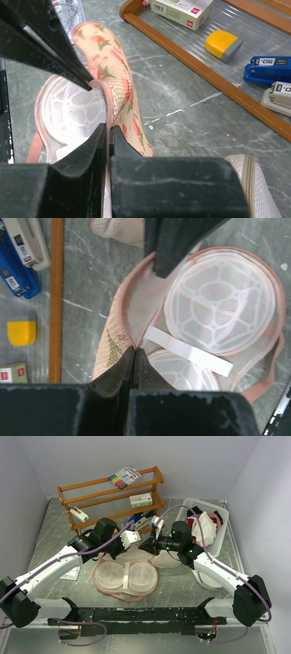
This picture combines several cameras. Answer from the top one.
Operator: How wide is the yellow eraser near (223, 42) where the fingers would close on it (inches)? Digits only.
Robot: 2.2
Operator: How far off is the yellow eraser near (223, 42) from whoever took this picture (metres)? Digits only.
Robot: 0.356
